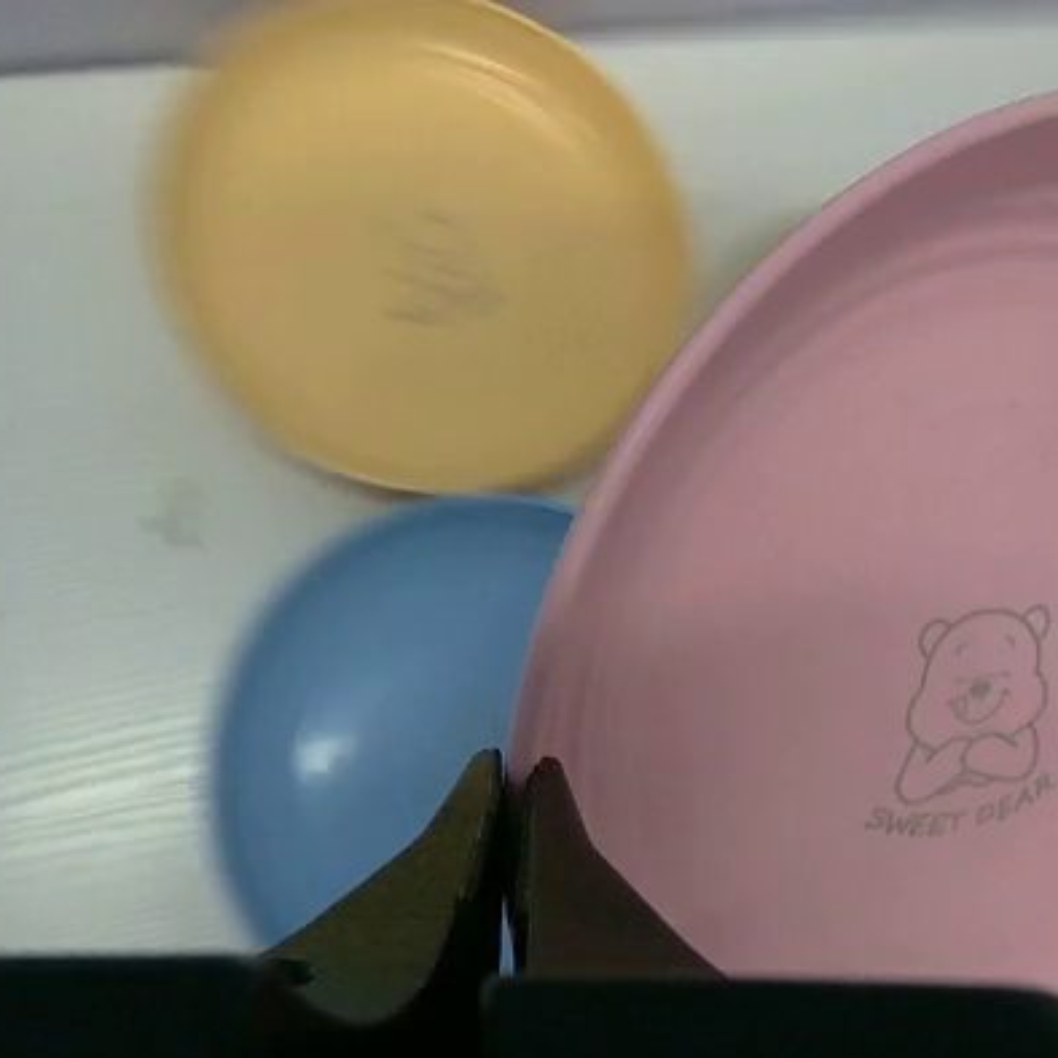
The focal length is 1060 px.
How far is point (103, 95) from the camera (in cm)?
39.3
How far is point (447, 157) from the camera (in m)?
0.417
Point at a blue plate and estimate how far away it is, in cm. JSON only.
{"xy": [377, 678], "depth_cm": 38.4}
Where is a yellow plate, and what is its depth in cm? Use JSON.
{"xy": [422, 248], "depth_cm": 41.1}
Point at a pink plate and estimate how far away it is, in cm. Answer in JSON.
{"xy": [978, 637], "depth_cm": 18.1}
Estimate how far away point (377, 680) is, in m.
0.384
